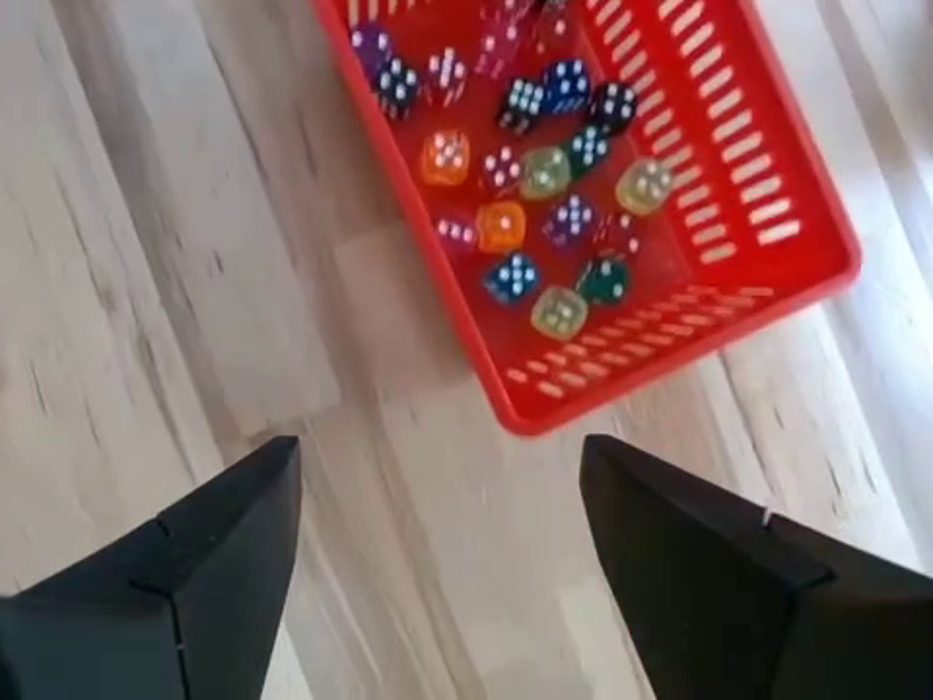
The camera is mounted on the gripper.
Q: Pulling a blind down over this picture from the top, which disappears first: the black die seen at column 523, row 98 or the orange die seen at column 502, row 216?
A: the black die
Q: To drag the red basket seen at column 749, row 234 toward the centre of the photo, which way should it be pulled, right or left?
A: left
